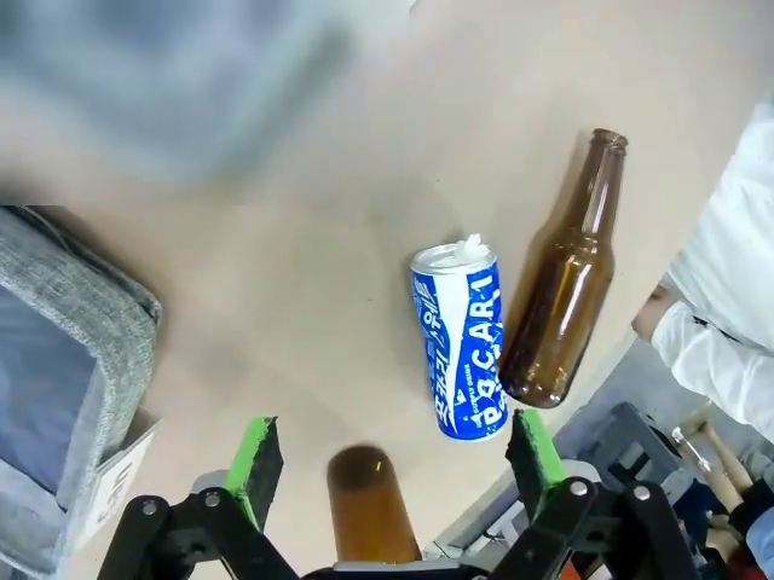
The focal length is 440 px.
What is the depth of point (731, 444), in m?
2.05
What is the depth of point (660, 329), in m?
0.51
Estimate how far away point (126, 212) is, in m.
0.23
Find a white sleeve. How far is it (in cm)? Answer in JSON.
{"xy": [716, 367], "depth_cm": 42.0}
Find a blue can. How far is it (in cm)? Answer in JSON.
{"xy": [455, 280], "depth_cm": 23.8}
